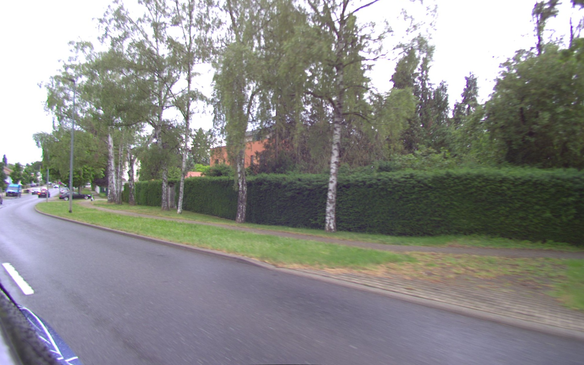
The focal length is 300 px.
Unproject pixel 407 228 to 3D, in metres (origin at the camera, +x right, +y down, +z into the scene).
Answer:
(4.93, 1.90, 12.51)

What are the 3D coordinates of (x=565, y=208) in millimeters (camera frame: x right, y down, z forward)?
(8663, 827, 9463)

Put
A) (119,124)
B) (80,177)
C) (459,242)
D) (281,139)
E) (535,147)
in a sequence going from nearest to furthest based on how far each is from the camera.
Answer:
(459,242), (535,147), (119,124), (281,139), (80,177)

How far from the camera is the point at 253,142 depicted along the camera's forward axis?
1632 cm

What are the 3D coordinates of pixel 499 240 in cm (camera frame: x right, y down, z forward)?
(687, 186, 983)

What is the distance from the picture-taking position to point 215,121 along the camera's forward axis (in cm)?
1561

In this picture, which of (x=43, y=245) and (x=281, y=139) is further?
(x=281, y=139)

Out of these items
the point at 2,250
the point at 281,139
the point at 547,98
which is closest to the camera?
the point at 2,250

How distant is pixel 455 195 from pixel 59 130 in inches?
1591

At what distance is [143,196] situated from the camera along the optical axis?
32.7 metres

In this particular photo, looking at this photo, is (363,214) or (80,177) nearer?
(363,214)

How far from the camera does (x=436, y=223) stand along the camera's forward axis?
38.3ft

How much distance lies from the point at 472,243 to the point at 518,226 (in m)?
2.14

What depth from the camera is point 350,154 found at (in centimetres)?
2551

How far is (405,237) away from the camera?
1201 centimetres

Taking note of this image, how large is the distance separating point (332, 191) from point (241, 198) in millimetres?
7144

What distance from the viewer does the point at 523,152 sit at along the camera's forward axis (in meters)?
13.1

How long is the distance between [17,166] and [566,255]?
9623 centimetres

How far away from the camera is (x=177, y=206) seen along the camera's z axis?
1017 inches

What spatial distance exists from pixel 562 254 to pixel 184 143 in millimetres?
21096

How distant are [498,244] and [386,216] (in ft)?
14.1

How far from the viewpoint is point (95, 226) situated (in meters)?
12.7
